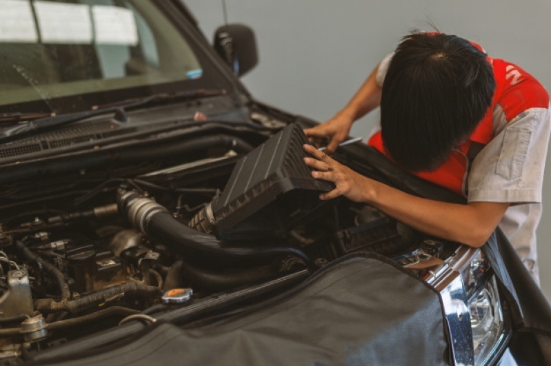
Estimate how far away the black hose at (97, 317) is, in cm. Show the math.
Edges: (46, 327), (135, 309)
Physical size ≈ 16.6 cm
Size in the image = √((135 − 46)² + (327 − 309)²) = 91 px
Focal length ≈ 600 px
Distance from the camera = focal length × physical size / size in the image = 600 × 16.6 / 91 = 109.5 cm
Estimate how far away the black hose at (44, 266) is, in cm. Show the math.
Edges: (18, 240), (69, 298)
Physical size ≈ 16.2 cm
Size in the image = √((69 − 18)² + (298 − 240)²) = 77 px
Distance from the camera = focal length × physical size / size in the image = 600 × 16.2 / 77 = 126.2 cm
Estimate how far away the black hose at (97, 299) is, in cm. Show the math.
Edges: (35, 310), (157, 287)
Physical size ≈ 24.0 cm
Size in the image = √((157 − 35)² + (310 − 287)²) = 124 px
Distance from the camera = focal length × physical size / size in the image = 600 × 24.0 / 124 = 116.1 cm
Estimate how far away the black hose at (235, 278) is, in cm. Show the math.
Edges: (181, 272), (278, 274)
Physical size ≈ 19.8 cm
Size in the image = √((278 − 181)² + (274 − 272)²) = 97 px
Distance from the camera = focal length × physical size / size in the image = 600 × 19.8 / 97 = 122.5 cm
